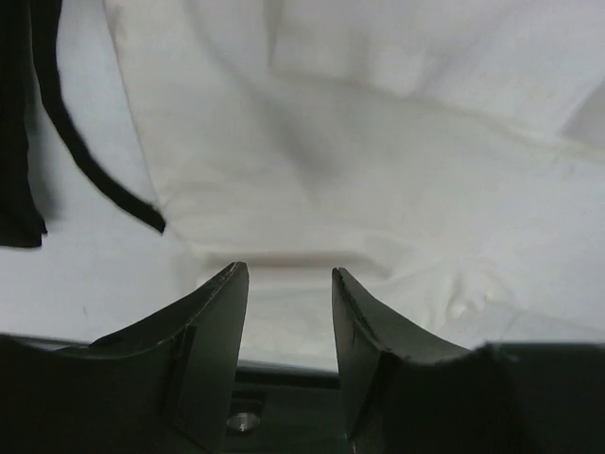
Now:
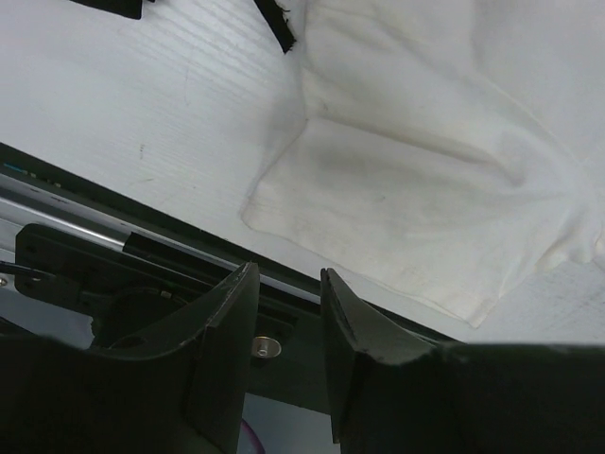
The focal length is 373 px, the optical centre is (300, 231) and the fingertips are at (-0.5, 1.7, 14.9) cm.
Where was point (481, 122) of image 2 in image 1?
[341, 236]
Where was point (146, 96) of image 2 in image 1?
[72, 279]
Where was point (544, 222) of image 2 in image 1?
[432, 289]
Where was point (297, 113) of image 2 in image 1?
[192, 261]
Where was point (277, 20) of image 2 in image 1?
[148, 213]
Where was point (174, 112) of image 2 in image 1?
[98, 284]
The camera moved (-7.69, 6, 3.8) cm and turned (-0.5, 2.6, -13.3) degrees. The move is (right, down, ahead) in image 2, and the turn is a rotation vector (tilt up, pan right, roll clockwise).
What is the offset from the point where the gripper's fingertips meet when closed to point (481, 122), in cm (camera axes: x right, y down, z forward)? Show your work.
Match in image 1: (341, 236)
Lens distortion: small
Without the rotation = (341, 236) rotated by (0.5, -2.6, 13.3) degrees = (322, 240)
Parallax in x = 322 - 481 = -159 px
Pixels from centre = 322 - 300 = 22 px
Depth = (focal length * move right - pixels from centre * move ahead) / parallax = (373 * (-7.69) - 22 * 3.8) / (-159) = (-2868.37 - 83.6) / (-159) = -2951.97 / (-159) = 18.6 cm
Right of the camera = (x - centre x) * depth / focal length = (481 - 300) * 18.6 / 373 = 9.0 cm
Down from the camera = (y - centre y) * depth / focal length = (122 - 231) * 18.6 / 373 = -5.4 cm
From the fingertips = (right, down, depth) - fingertips = (9.0, -5.4, 18.6) - (-0.5, 1.7, 14.9) = (9.5, -7.1, 3.7) cm
Between the fingers? no
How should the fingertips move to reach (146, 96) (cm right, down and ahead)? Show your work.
Match in image 1: (72, 279)
Lens distortion: small
Without the rotation = (72, 279) rotated by (0.5, -2.6, 13.3) degrees = (44, 220)
Parallax in y = 220 - 96 = 124 px
Pixels from centre = 220 - 231 = -11 px
Depth = (focal length * move down - pixels from centre * move ahead) / parallax = (373 * 6 - (-11) * 3.8) / 124 = (2238 - (-41.8)) / 124 = 2279.8 / 124 = 18.4 cm
Right of the camera = (x - centre x) * depth / focal length = (146 - 300) * 18.4 / 373 = -7.6 cm
Down from the camera = (y - centre y) * depth / focal length = (96 - 231) * 18.4 / 373 = -6.7 cm
From the fingertips = (right, down, depth) - fingertips = (-7.6, -6.7, 18.4) - (-0.5, 1.7, 14.9) = (-7.1, -8.4, 3.5) cm
Between the fingers? no
